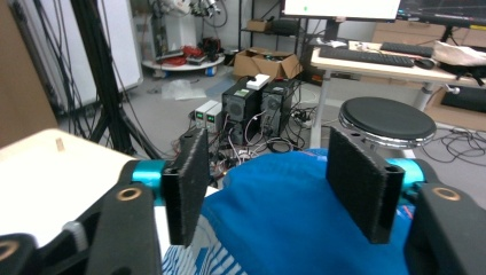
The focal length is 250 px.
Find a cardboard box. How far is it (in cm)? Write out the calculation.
Location: (257, 60)
Edges: (235, 61), (301, 66)
Span in the image = sqrt((301 - 235)^2 + (66 - 61)^2) = 66 px
Real span: about 68.3 cm
Distance = focal length * real span / span in the image = 250 * 68.3 / 66 = 258.7 cm
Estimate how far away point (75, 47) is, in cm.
165.5
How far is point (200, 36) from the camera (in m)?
3.148
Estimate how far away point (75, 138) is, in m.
0.602
